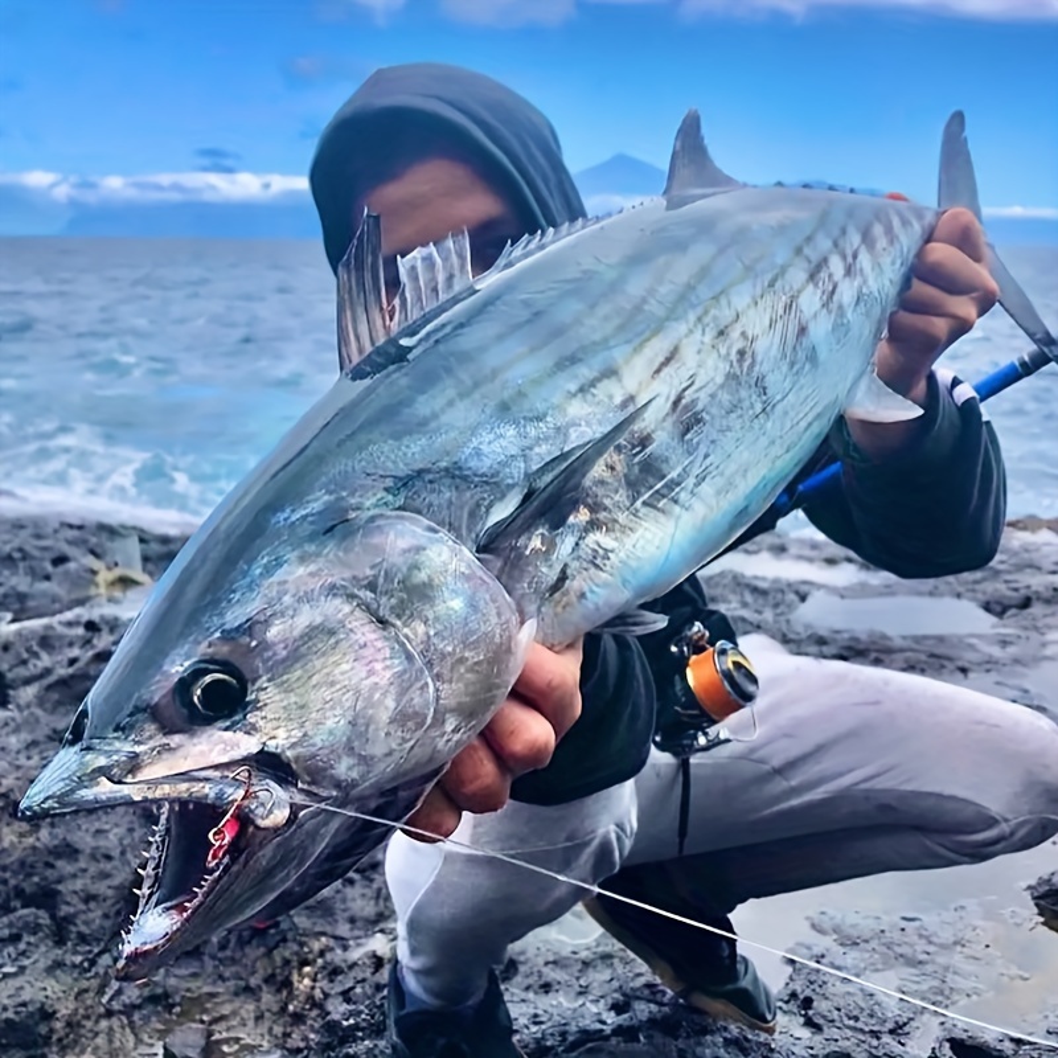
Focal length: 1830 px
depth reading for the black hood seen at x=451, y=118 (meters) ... 1.6
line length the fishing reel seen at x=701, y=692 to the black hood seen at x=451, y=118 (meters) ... 0.5
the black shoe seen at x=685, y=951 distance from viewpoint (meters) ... 1.7
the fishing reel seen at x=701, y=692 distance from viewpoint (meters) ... 1.6
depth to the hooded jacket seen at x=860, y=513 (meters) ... 1.7
